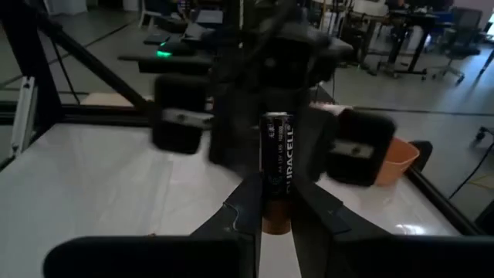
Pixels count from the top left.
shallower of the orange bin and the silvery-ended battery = The silvery-ended battery
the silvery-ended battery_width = 0.5 inches
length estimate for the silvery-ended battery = 1.3 inches
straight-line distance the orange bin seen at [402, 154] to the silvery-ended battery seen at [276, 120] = 19.4 inches
